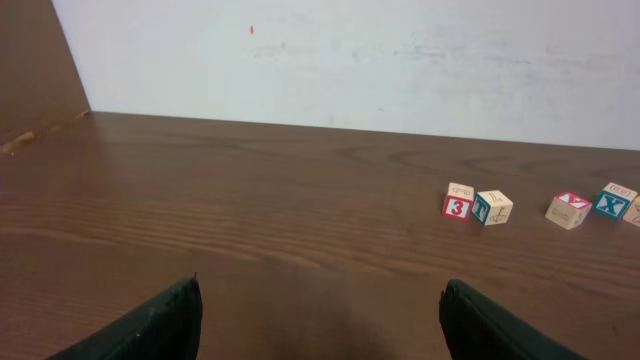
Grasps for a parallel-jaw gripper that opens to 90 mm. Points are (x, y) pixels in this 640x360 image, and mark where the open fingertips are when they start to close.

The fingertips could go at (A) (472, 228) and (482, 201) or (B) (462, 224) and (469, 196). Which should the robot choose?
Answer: B

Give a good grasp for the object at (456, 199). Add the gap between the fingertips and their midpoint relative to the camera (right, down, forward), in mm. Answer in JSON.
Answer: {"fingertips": [[439, 189], [469, 229]], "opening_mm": 80, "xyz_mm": [160, 33, 397]}

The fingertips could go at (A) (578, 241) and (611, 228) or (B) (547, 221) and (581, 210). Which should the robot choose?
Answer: B

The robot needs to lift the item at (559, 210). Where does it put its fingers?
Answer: [[543, 207], [581, 228]]

